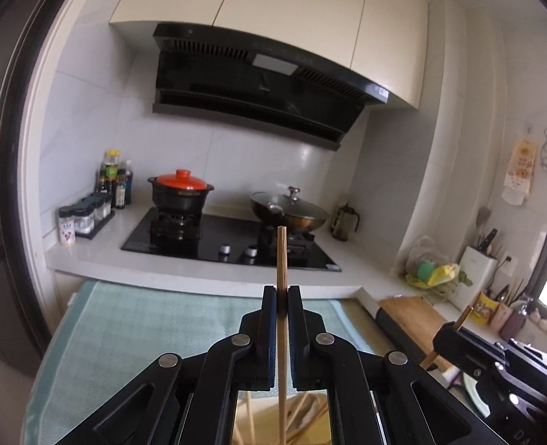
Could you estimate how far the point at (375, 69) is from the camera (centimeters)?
approximately 70.5 cm

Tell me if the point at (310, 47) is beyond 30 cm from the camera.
yep

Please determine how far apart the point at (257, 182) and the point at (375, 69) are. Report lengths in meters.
approximately 0.755 m

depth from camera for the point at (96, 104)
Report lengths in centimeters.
approximately 60.6 cm

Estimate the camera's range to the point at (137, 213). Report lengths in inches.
approximately 34.4 in

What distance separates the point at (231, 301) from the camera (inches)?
approximately 24.1 in

